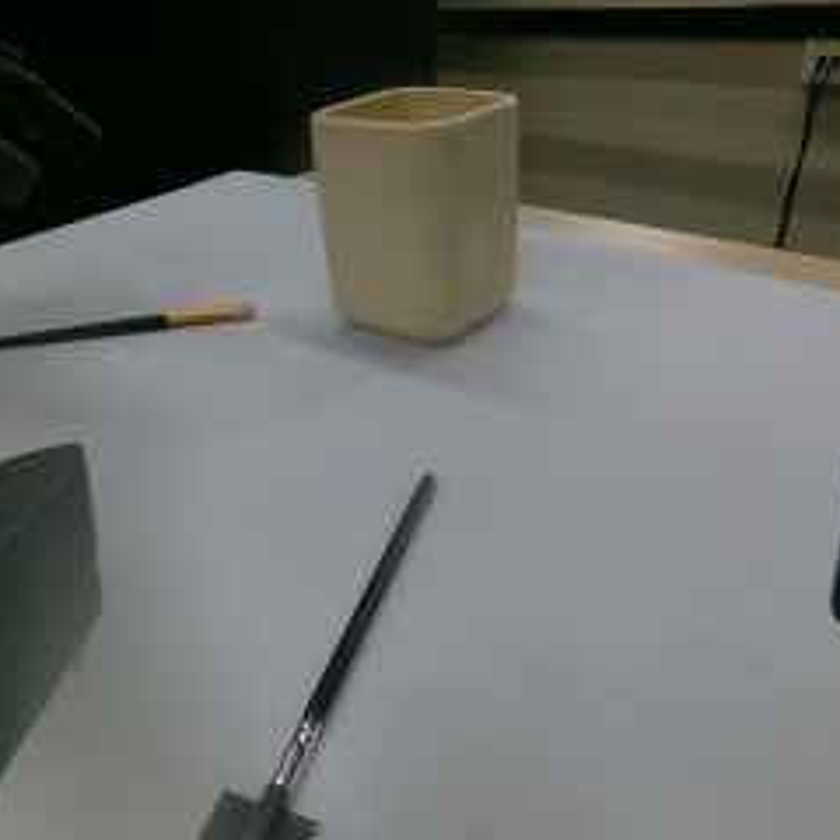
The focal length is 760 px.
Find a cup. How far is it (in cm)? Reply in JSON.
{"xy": [414, 145], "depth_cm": 32.9}
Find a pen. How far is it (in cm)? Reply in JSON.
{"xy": [201, 316], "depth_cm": 43.1}
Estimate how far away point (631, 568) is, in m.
0.247
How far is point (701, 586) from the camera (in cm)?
23.7
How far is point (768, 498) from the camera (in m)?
0.270
